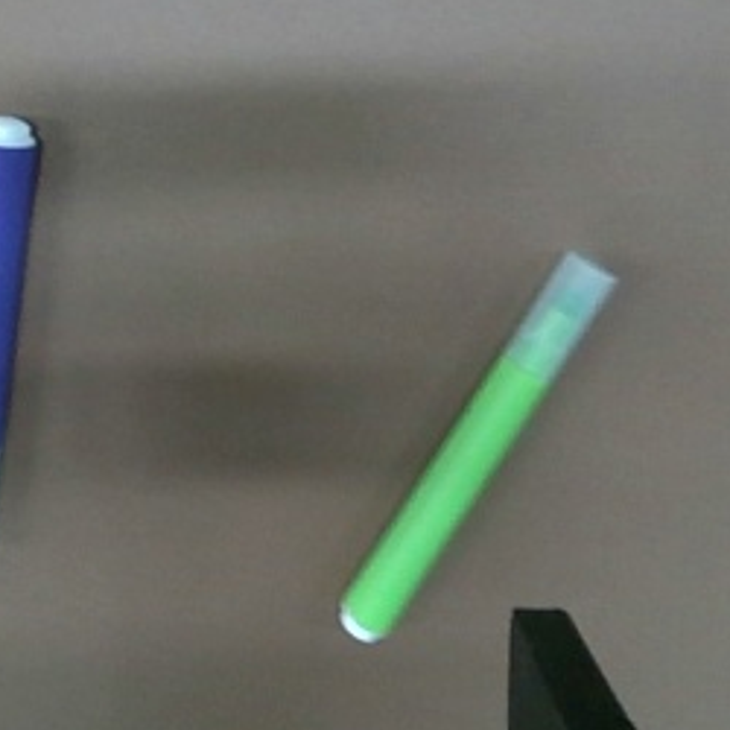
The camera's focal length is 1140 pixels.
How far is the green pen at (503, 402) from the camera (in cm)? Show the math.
True size ~ 13.1 cm
Edge pixels: (353, 636), (594, 263)
Size in the image = sqrt((594 - 353)**2 + (636 - 263)**2) = 444 px
Depth = focal length * true size / size in the image = 1140 * 13.1 / 444 = 33.6 cm
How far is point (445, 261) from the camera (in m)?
0.316
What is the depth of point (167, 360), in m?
0.326
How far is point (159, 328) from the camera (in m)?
0.324
